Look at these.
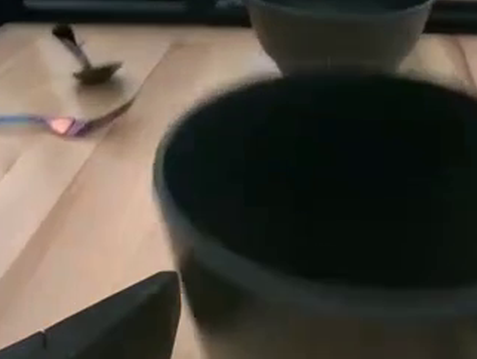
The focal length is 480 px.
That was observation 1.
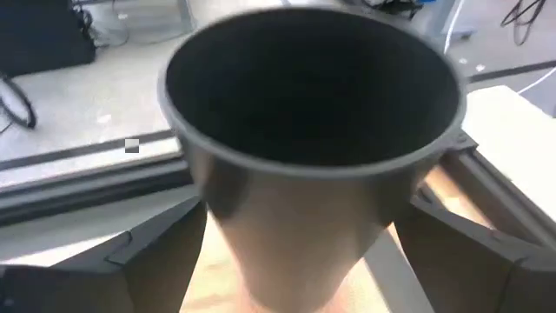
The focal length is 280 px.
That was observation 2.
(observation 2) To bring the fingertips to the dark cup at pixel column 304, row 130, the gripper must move 0 centimeters right, 2 centimeters up and 3 centimeters forward.
